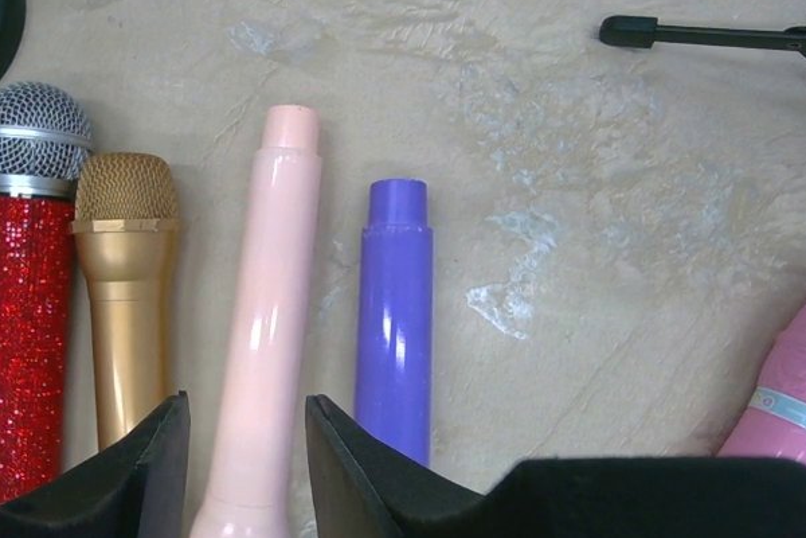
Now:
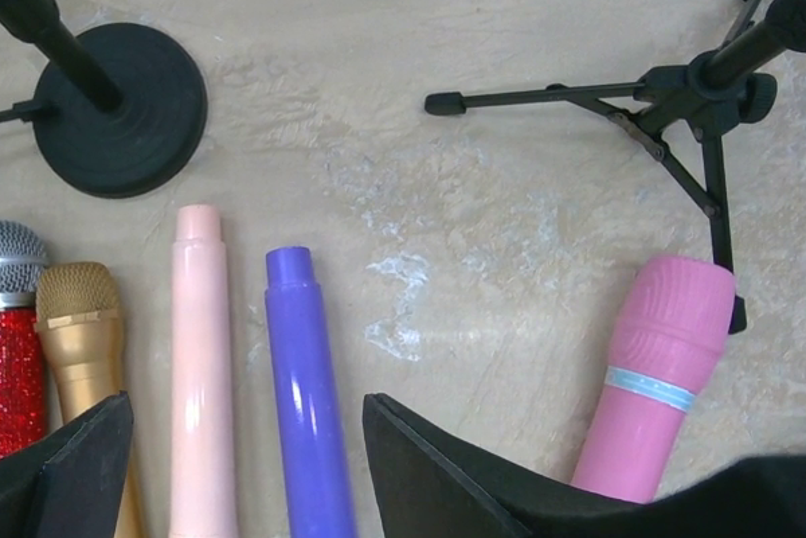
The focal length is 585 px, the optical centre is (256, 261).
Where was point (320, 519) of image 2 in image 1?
hidden
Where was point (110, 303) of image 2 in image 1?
[170, 211]
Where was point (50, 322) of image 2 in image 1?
[95, 224]
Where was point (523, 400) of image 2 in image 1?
[639, 405]
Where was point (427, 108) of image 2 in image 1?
[603, 33]
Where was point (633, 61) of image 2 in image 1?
out of view
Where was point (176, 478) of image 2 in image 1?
[225, 434]
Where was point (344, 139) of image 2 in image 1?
[487, 54]
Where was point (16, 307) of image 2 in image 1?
[48, 196]
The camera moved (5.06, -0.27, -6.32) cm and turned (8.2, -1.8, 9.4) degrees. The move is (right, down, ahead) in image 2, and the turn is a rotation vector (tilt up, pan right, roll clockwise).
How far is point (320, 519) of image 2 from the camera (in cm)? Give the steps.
In image 1: hidden, so can't triangulate
Estimated depth ≈ 28.4 cm
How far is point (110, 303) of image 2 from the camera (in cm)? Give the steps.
In image 1: (170, 211)
Lens distortion: small
Without the rotation = (170, 211) rotated by (-8.2, 1.8, -9.4) degrees = (189, 308)
Shift in x = 189 - 110 = 79 px
Pixels from centre = 189 - 256 = -67 px
Depth = (focal length × move right - pixels from centre × move ahead) / shift = (585 × 5.06 - (-67) × (-6.32)) / 79 = (2960.1 - 423.44) / 79 = 2536.66 / 79 = 32.1 cm
